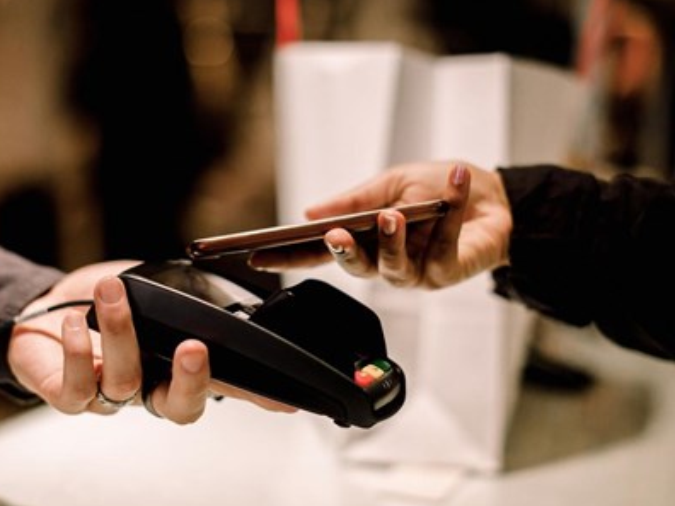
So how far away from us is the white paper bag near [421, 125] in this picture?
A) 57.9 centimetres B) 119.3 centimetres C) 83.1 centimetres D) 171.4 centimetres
C)
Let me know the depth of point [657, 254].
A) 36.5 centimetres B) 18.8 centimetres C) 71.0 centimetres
C)
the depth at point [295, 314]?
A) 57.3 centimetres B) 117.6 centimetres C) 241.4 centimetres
A)
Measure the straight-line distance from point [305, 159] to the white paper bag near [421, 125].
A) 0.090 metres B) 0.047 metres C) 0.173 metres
A)
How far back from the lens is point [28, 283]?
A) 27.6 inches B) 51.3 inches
A)
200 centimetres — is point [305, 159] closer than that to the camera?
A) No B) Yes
B)
